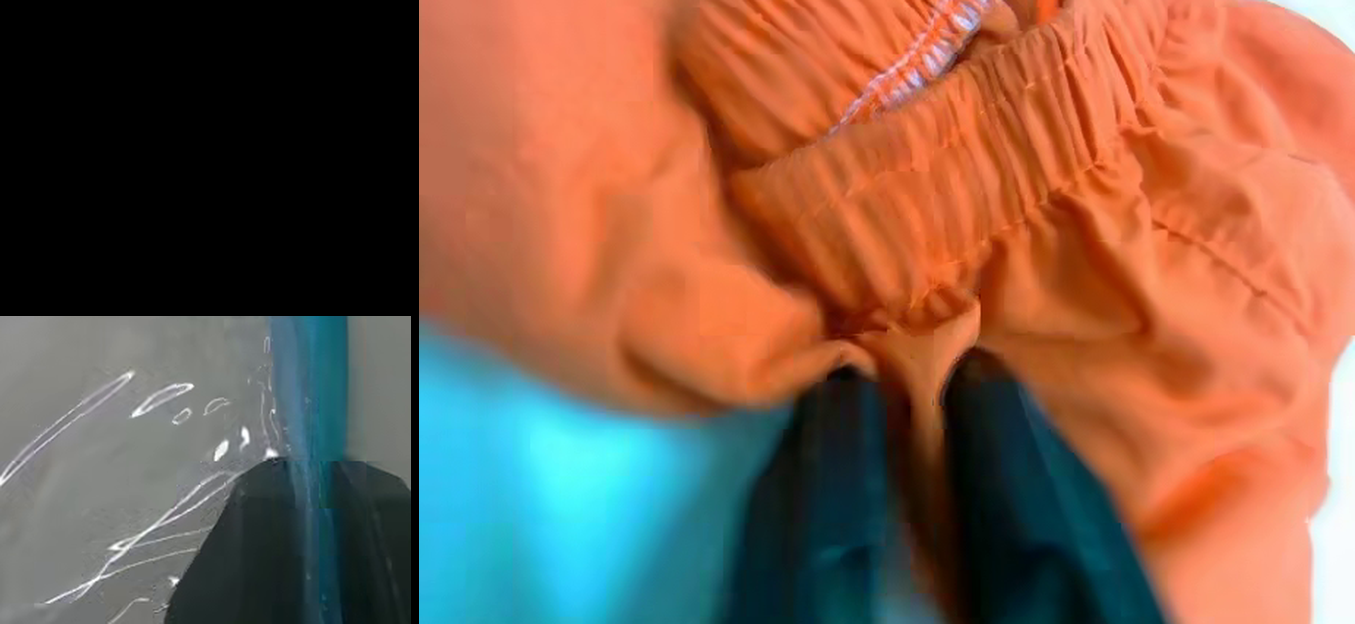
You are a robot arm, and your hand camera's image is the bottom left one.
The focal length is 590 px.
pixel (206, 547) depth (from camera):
2.8 inches
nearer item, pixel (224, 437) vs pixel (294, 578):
pixel (294, 578)
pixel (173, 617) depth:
2.6 inches
